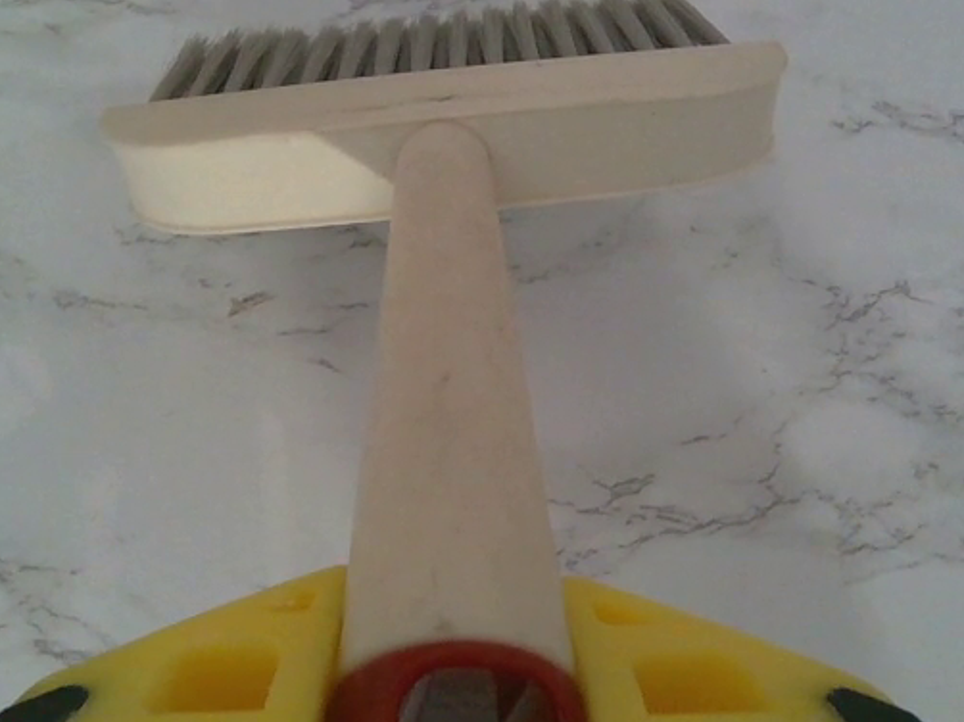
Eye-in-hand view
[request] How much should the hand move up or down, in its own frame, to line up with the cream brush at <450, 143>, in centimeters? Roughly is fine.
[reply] Up 4 cm
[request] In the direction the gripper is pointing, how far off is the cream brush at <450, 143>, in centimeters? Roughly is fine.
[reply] Around 8 cm
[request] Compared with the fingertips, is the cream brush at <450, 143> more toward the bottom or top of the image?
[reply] Top
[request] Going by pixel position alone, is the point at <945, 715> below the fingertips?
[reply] Yes
